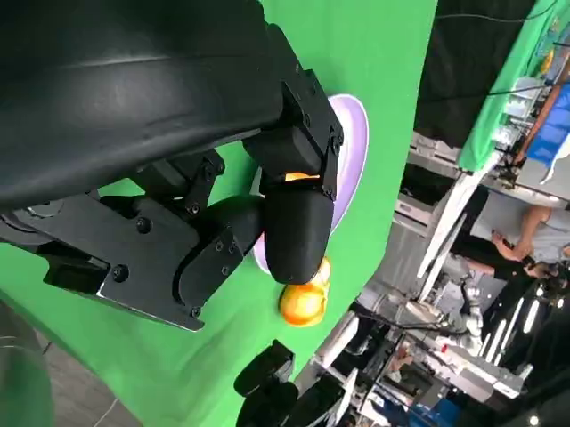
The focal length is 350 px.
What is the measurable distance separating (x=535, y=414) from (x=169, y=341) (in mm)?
4643

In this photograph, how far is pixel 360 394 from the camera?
2.688m

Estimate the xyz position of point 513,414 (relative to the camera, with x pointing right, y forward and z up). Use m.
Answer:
(2.436, 3.777, -2.193)

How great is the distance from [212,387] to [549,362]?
179.32 inches

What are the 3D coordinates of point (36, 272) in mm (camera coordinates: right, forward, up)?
(-136, 186, -31)

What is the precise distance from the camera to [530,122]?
39.67 inches

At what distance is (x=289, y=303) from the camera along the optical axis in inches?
17.47

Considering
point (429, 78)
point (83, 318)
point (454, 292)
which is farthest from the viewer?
point (454, 292)

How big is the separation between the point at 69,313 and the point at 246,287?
0.601 ft

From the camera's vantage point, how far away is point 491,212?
223.1 centimetres

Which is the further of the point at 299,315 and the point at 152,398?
the point at 299,315

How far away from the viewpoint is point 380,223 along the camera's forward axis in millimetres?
715

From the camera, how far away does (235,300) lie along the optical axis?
0.366 meters

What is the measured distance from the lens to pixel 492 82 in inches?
34.94

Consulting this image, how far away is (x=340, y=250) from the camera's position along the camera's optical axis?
1.894ft

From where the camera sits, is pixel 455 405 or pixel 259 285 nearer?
pixel 259 285

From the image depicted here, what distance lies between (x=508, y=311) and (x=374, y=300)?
179.8cm

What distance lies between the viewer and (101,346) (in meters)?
0.245

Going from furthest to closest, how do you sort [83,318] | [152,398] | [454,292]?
[454,292] → [152,398] → [83,318]

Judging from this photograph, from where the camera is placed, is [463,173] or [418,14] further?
[463,173]

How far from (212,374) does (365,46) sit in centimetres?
39.5

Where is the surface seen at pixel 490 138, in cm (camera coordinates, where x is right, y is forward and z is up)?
(58.3, 101.2, 22.4)

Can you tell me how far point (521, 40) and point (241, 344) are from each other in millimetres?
892
